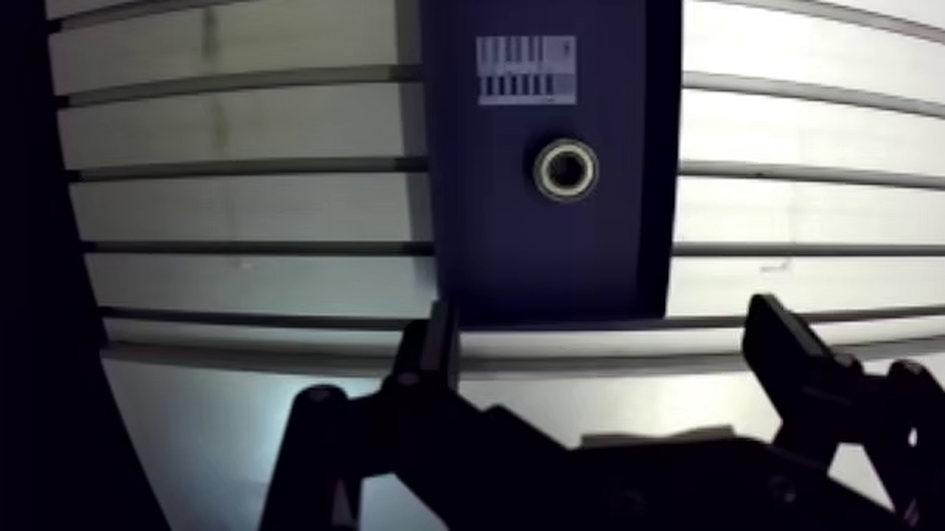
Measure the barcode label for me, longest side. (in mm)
Approx. 52 mm
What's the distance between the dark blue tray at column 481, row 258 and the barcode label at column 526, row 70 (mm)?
Approx. 107 mm
